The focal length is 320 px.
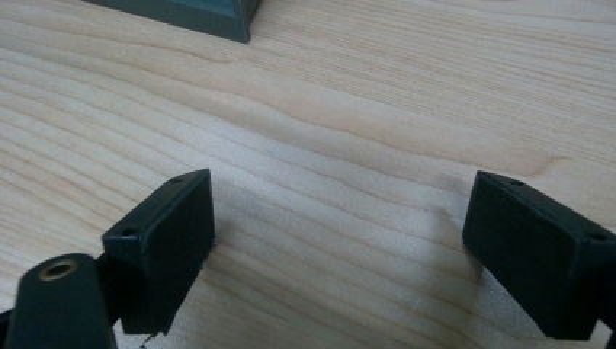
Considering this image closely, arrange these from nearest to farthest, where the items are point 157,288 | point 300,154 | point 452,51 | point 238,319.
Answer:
point 157,288 → point 238,319 → point 300,154 → point 452,51

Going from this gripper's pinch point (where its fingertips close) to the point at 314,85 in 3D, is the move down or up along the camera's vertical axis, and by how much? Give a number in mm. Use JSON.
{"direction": "up", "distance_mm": 44}

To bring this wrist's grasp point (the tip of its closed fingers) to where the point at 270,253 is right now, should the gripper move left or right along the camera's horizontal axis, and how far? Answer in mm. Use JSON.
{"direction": "left", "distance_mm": 20}

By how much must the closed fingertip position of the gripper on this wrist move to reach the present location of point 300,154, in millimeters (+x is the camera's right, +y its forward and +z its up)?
(-12, 3, 14)

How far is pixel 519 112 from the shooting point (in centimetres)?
12.4

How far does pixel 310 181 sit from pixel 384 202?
26 mm

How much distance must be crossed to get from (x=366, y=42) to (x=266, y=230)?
0.10 metres

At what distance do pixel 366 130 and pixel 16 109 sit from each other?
140mm

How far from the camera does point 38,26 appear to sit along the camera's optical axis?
0.15 meters

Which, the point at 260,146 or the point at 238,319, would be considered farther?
the point at 260,146

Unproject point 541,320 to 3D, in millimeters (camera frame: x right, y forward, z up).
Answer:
(49, 66, -31)

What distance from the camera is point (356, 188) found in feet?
0.36

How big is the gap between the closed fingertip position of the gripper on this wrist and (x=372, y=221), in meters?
0.02

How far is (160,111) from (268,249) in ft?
0.24

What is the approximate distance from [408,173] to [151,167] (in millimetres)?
92

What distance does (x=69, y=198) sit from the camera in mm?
108

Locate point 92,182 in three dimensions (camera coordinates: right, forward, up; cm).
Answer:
(-7.6, 11.1, -0.3)

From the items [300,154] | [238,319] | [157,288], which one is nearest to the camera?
[157,288]

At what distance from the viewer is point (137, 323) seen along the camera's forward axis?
6.4cm

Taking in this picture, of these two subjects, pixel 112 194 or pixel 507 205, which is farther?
pixel 112 194

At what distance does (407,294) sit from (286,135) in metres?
0.07

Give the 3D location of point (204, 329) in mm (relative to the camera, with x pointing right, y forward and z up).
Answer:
(-29, 89, -44)

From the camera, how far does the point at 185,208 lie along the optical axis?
7.5 centimetres

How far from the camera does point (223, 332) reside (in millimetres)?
89

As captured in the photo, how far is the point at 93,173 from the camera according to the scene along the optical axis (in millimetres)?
113

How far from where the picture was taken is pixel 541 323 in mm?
66

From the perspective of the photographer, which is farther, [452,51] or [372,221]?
[452,51]
